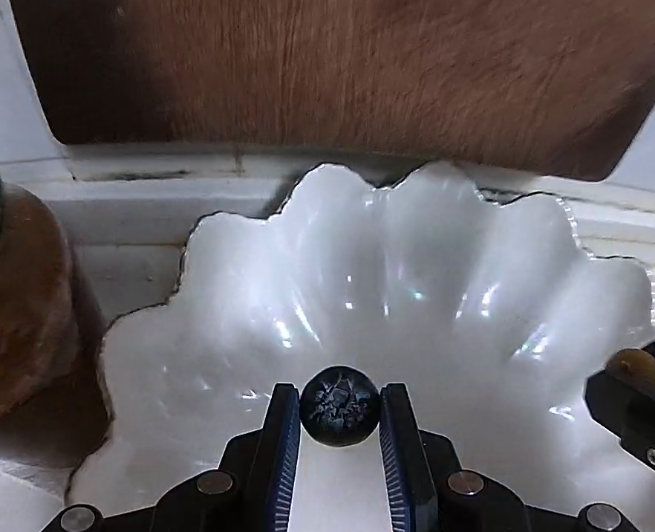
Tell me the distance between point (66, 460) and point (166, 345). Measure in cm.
8.3 centimetres
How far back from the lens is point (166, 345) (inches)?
7.0 inches
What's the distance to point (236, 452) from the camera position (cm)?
9.3 centimetres
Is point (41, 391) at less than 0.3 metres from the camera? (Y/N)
Y
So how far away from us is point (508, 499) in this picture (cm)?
7.0 centimetres
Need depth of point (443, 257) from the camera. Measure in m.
0.241 metres
